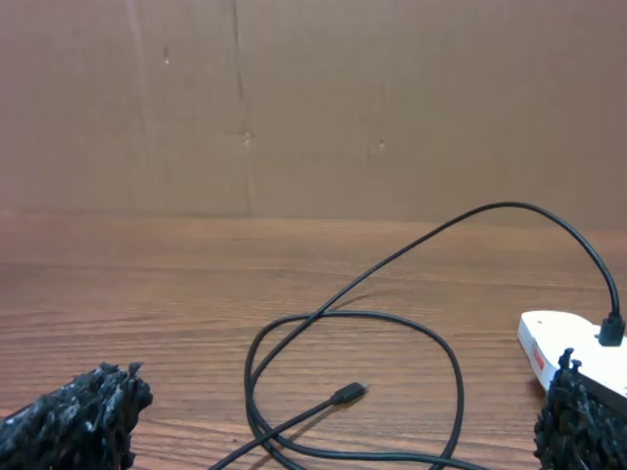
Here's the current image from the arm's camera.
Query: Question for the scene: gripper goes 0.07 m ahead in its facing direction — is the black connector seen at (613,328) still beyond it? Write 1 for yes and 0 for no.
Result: 1
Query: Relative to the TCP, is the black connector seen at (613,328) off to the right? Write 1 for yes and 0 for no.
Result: 1
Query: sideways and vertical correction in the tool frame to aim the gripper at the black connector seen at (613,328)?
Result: 0.184 m to the right and 0.108 m down
